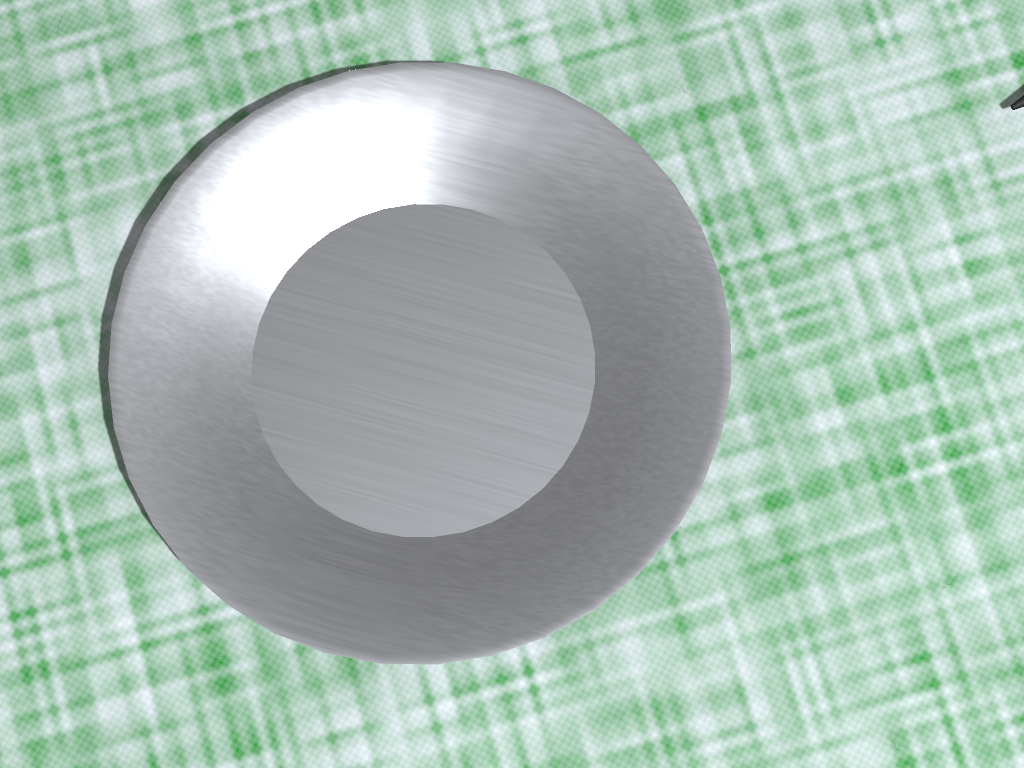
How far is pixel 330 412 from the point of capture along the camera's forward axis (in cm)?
63.9

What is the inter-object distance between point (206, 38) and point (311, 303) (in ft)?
0.31

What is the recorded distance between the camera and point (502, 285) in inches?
25.45

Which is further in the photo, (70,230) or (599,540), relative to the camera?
(70,230)

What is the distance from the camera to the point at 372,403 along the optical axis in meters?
0.64

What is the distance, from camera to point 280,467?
63.5 centimetres

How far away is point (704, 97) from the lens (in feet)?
2.17

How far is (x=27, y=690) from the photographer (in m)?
0.63

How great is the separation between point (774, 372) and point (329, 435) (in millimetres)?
132

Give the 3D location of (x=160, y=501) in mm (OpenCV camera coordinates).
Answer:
(-100, 33, 618)

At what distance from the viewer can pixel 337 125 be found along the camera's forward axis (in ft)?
2.13

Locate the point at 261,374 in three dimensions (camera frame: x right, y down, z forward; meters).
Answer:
(-0.074, -0.003, 0.642)

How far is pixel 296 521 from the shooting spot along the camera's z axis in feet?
2.06

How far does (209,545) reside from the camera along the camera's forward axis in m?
0.62

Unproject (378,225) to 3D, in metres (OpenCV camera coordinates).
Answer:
(-0.040, -0.047, 0.652)

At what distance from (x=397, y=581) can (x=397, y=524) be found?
19 millimetres

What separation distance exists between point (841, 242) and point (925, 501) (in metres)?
0.08

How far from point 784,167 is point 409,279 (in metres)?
0.12

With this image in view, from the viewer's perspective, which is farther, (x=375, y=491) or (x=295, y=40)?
(x=295, y=40)

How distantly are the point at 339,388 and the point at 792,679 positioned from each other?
156mm
